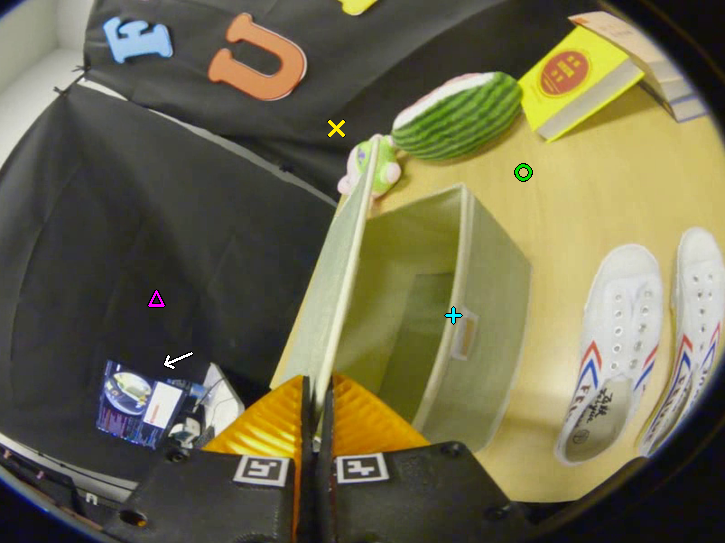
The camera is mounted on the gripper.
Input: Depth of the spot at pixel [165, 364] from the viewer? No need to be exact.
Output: 37 inches
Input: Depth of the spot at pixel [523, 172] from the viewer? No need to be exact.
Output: 16 inches
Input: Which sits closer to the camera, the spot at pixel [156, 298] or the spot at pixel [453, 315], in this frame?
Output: the spot at pixel [453, 315]
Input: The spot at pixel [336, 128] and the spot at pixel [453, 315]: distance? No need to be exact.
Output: 38 inches
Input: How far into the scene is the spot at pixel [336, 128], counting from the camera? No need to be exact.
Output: 37 inches
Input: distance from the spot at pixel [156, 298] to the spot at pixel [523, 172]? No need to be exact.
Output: 48 inches
